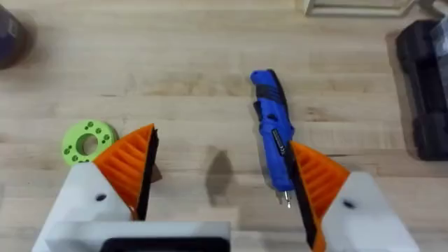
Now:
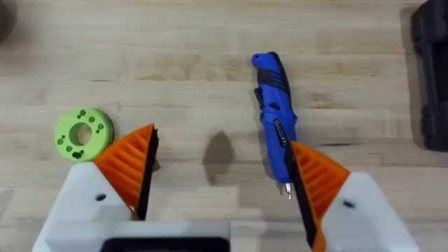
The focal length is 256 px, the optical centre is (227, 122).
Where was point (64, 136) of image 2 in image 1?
[70, 146]
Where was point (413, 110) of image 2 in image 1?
[404, 124]
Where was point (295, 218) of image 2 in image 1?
[294, 227]
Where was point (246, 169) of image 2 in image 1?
[246, 179]
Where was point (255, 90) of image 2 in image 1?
[254, 104]
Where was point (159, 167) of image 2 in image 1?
[160, 177]
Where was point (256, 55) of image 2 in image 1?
[255, 72]
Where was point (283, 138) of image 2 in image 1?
[281, 147]
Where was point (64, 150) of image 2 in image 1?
[70, 160]
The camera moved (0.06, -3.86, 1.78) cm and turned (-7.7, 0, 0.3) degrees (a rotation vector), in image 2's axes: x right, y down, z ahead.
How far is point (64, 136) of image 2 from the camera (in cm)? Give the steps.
Same point in image 1: (70, 146)
Lens distortion: small
Corrected for the turn = (70, 146) rotated by (7.7, 0, -0.3) degrees = (71, 112)
Parallax in y = 112 − 136 = -24 px
Pixels from centre = 112 − 122 = -10 px
Depth = (focal length × move down − pixels from centre × move ahead) / parallax = (256 × (-3.86) − (-10) × 1.78) / (-24) = (-988.16 − (-17.8)) / (-24) = -970.36 / (-24) = 40.4 cm
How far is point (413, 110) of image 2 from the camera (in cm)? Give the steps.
Same point in image 1: (404, 124)
Lens distortion: small
Corrected for the turn = (404, 124) rotated by (7.7, 0, -0.3) degrees = (405, 88)
Parallax in y = 88 − 110 = -22 px
Pixels from centre = 88 − 122 = -34 px
Depth = (focal length × move down − pixels from centre × move ahead) / parallax = (256 × (-3.86) − (-34) × 1.78) / (-22) = (-988.16 − (-60.52)) / (-22) = -927.64 / (-22) = 42.2 cm
